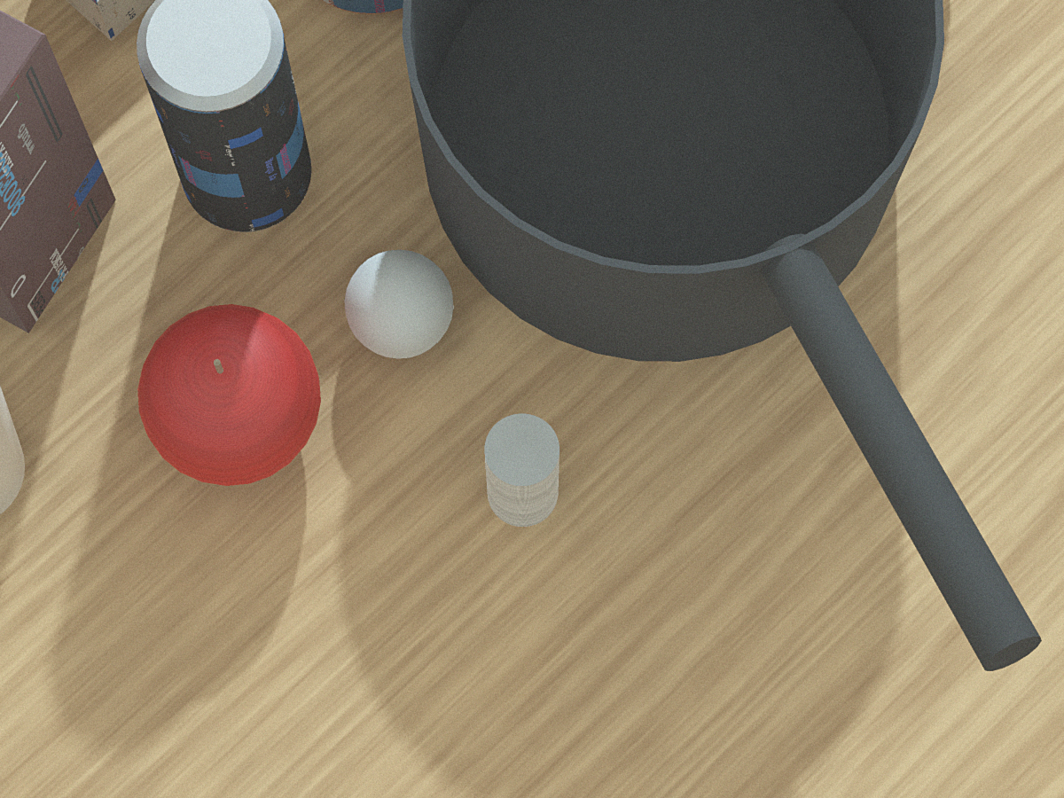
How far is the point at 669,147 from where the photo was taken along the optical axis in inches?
42.24

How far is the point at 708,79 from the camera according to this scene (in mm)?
1081

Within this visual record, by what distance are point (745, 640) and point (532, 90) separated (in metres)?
0.24

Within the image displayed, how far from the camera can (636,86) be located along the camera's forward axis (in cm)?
108.1

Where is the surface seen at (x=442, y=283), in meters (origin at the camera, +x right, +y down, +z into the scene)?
(-0.035, -0.045, 1.025)

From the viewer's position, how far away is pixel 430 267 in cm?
102.6

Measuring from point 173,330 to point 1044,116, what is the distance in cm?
36.8

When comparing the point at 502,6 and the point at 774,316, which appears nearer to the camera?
the point at 774,316

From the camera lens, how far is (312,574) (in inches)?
40.41

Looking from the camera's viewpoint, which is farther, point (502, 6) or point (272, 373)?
point (502, 6)

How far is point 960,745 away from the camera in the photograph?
1.01 meters

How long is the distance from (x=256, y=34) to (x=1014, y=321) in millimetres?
329

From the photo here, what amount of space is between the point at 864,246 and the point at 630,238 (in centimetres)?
9.4

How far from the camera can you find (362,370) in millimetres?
1050

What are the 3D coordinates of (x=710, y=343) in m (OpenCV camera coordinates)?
(0.070, -0.022, 1.032)

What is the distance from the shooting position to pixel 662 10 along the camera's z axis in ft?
3.58

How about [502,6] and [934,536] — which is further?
[502,6]
